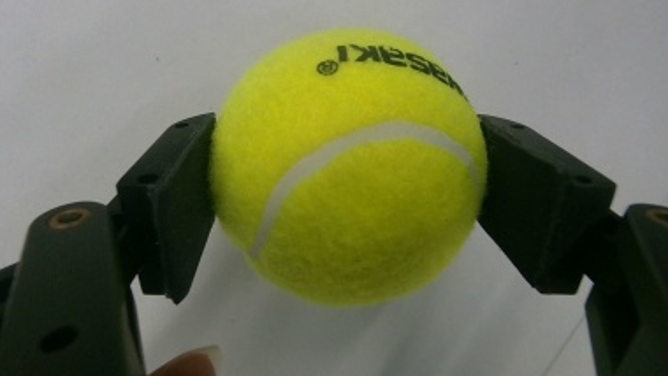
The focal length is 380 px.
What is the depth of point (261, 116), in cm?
6.7
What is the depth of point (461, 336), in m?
0.142
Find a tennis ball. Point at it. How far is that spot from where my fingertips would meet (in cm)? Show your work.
Where the fingertips would meet: at (336, 157), depth ≈ 10.8 cm
Tennis ball: at (348, 148), depth ≈ 6.0 cm
Forward = object depth − fingertip depth = 6.0 − 10.8 = -4.8 cm
Right of the fingertips ≈ 0.0 cm
Down from the fingertips ≈ 0.1 cm
Distance = √(forward² + right² + down²) = √((-4.8)² + 0.0² + 0.1²) = 4.8 cm
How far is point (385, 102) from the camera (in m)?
0.062
